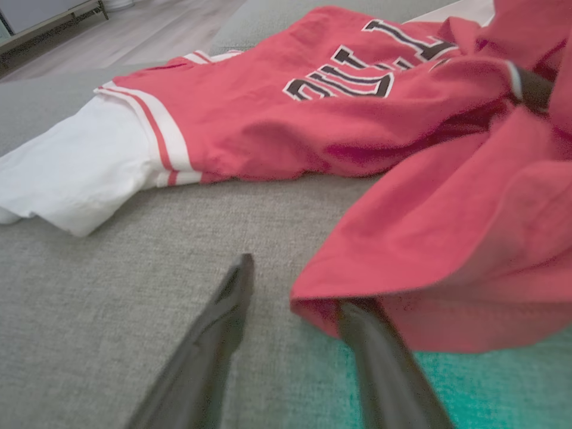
If I drew a straight line from pixel (x=392, y=157) to pixel (x=141, y=350), how long would it be?
(1) 3.4 cm
(2) 8.0 cm
(3) 12.3 cm
(4) 5.2 cm
(3) 12.3 cm
What is the depth value of pixel (x=392, y=157)?
(1) 6.4 cm
(2) 12.9 cm
(2) 12.9 cm
What's the z-distance of pixel (x=343, y=120) from the camera?
(1) 6.1 cm
(2) 12.6 cm
(2) 12.6 cm
What distance is pixel (x=535, y=262) from the camera at?
(1) 1.8 cm
(2) 8.1 cm
(3) 3.8 cm
(2) 8.1 cm
Does the gap between the lens and pixel (x=111, y=184) exceed 30 cm?
(1) Yes
(2) No
(2) No
As seen in the photo, which lies farther from the camera: pixel (x=61, y=125) or pixel (x=106, y=405)?
(1) pixel (x=106, y=405)
(2) pixel (x=61, y=125)
(2) pixel (x=61, y=125)
distance from camera to pixel (x=141, y=350)?
(1) 16.2 cm
(2) 9.6 cm
(2) 9.6 cm
Estimate the real-world distance between pixel (x=111, y=184) and pixel (x=535, y=262).
(1) 26.7 cm
(2) 16.2 cm
(2) 16.2 cm
